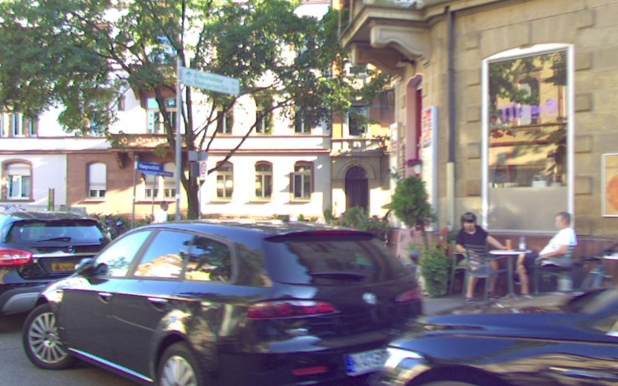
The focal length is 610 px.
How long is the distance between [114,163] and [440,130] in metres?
31.2

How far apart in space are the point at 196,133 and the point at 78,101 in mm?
5866

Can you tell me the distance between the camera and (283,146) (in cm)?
3681

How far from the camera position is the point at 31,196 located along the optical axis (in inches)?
1551

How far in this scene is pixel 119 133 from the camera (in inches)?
1513

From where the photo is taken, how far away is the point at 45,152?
3934cm

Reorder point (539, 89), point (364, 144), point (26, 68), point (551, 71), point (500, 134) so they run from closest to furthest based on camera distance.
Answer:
point (500, 134) → point (551, 71) → point (539, 89) → point (26, 68) → point (364, 144)

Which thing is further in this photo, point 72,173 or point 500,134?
point 72,173

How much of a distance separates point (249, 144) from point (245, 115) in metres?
6.88

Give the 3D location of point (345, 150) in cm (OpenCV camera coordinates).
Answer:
(221, -243, 3605)

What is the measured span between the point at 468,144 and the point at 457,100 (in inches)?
29.6

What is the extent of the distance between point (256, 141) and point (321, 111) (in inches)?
527

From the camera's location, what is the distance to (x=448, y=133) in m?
10.2

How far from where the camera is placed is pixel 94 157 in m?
38.6

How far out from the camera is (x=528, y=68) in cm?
1112

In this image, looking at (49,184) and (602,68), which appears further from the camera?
(49,184)

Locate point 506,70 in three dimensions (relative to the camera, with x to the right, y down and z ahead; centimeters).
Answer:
(377, -226, 1139)

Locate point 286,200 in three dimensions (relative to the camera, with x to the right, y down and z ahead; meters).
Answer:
(-1.23, 0.39, 36.68)

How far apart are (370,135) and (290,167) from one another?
516 centimetres

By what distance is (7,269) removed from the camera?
7.66 m

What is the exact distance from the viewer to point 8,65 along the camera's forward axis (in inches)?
929

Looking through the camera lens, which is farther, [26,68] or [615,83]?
[26,68]

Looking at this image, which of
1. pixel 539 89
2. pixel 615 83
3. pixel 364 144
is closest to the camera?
pixel 615 83
